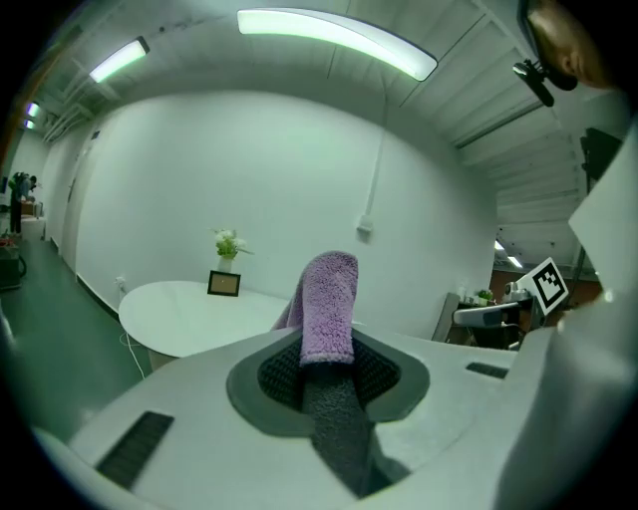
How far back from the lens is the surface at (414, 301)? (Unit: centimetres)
104.6 centimetres

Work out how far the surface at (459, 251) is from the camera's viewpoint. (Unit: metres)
1.130 metres

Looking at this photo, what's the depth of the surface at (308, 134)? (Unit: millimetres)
851 millimetres

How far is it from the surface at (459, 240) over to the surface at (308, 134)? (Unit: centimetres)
156.7 centimetres

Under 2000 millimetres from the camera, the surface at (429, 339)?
Yes

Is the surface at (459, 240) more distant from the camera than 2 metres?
No

